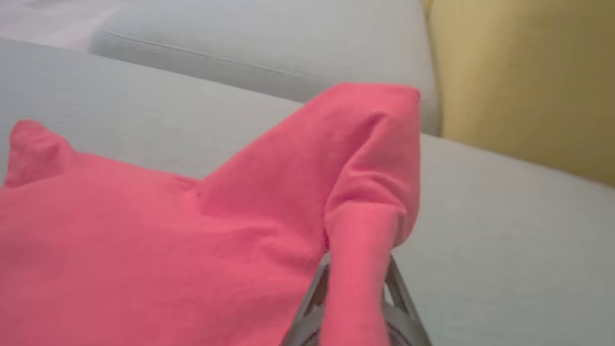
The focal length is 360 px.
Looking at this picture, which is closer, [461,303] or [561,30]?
[461,303]

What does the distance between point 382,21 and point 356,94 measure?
747 mm

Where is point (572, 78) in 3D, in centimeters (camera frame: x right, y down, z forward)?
(31.1, -11.3, 41.0)

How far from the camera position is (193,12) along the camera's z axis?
0.632 m

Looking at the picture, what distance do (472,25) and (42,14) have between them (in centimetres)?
170.1

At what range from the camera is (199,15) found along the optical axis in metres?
0.626

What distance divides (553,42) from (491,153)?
6.27 inches

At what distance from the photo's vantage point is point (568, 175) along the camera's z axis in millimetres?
372

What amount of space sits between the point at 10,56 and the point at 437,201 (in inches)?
16.15

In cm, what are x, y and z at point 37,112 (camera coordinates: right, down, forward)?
(-19.4, -4.2, 28.9)

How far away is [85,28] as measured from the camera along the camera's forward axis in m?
1.552

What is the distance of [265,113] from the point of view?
345mm

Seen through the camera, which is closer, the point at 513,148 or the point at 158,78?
the point at 158,78

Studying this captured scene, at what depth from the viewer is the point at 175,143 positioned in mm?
274

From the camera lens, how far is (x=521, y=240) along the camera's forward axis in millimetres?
238

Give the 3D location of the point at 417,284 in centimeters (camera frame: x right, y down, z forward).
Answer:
(6.2, 6.2, 19.1)

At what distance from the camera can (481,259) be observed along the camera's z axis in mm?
214

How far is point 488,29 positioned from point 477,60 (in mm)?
41

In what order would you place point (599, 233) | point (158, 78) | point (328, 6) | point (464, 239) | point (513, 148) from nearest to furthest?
point (464, 239)
point (599, 233)
point (158, 78)
point (513, 148)
point (328, 6)

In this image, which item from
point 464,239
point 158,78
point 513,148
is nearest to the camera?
point 464,239

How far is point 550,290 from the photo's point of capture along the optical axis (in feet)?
0.661

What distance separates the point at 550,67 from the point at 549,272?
30.2 centimetres

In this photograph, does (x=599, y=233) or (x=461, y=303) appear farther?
(x=599, y=233)
